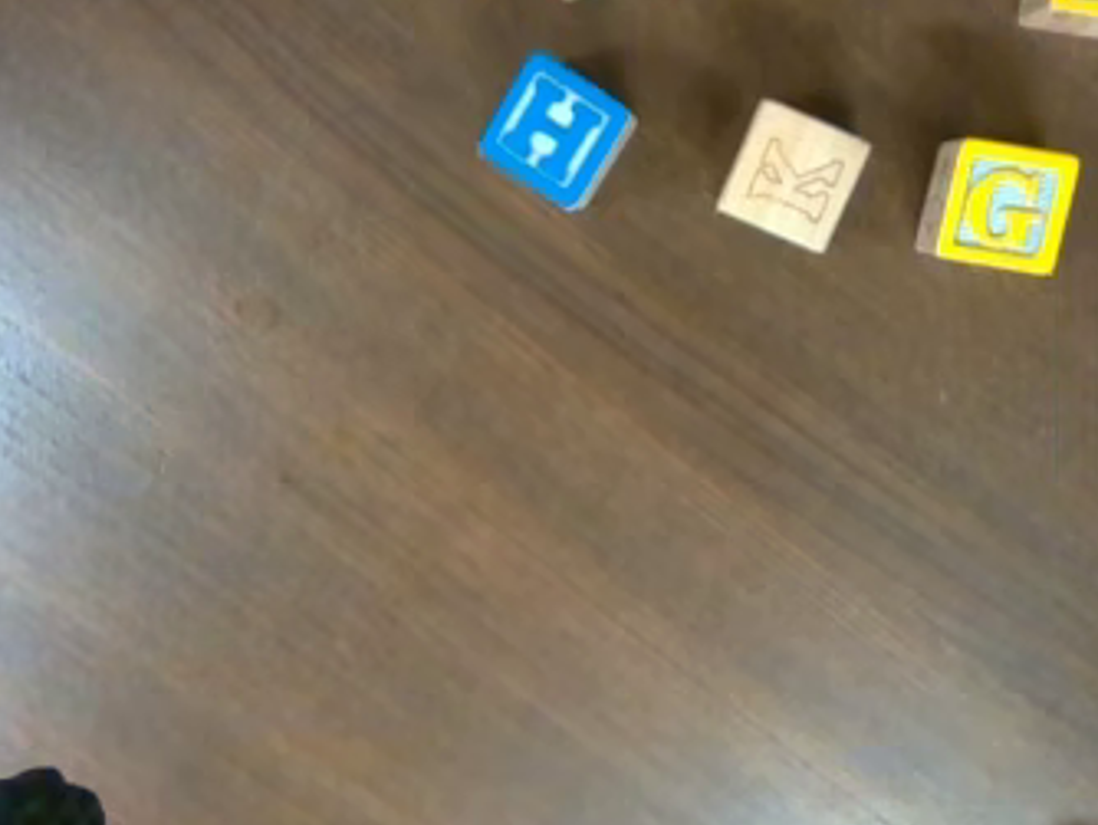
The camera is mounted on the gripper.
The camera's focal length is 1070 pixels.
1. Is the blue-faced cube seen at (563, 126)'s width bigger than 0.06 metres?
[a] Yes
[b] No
b
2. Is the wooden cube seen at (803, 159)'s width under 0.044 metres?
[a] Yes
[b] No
a
